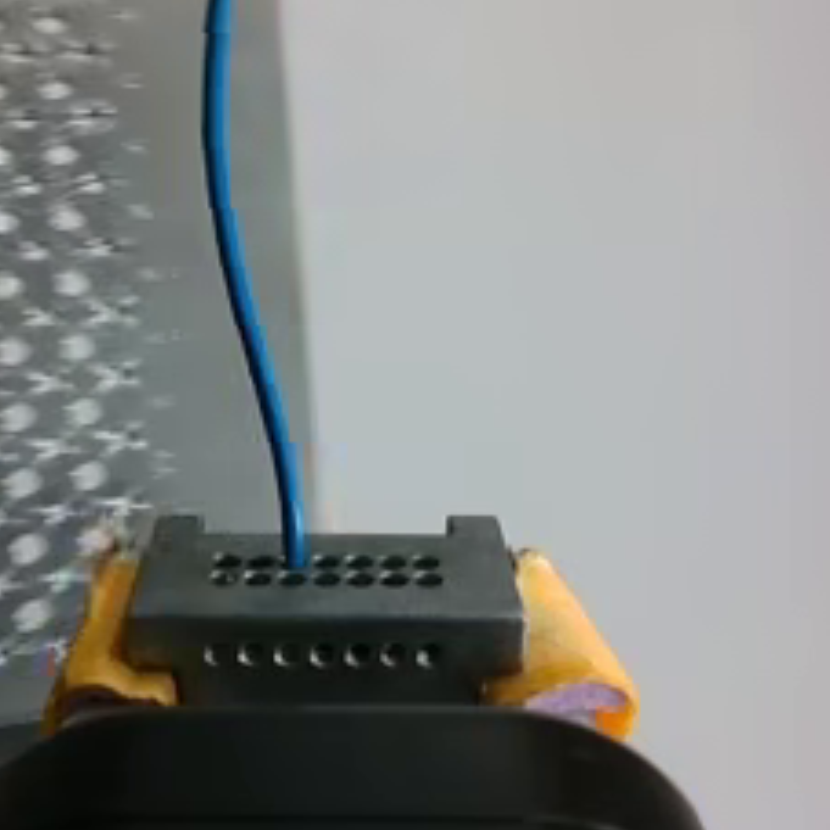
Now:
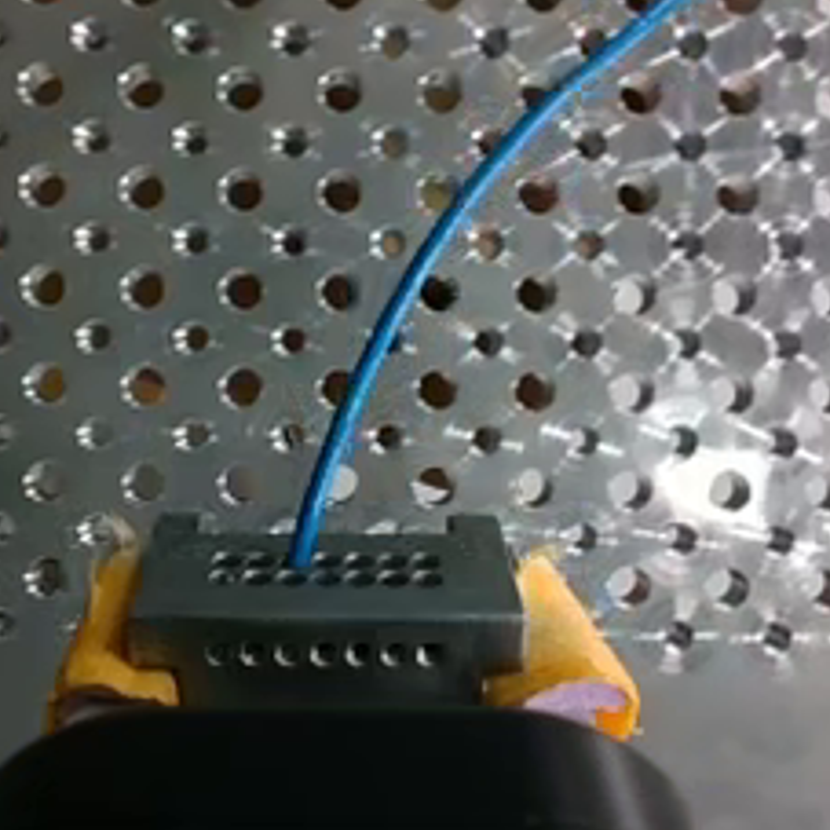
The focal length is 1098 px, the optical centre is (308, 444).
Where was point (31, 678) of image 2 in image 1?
out of view
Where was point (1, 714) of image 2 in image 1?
out of view
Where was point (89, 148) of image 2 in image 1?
out of view
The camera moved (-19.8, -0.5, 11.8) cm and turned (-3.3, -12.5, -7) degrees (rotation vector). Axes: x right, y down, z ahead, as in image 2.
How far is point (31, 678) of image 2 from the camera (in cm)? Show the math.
Same point in image 1: out of view, so can't triangulate
Estimated depth ≈ 22.8 cm
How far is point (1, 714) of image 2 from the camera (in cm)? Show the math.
Same point in image 1: out of view, so can't triangulate
Estimated depth ≈ 22.8 cm
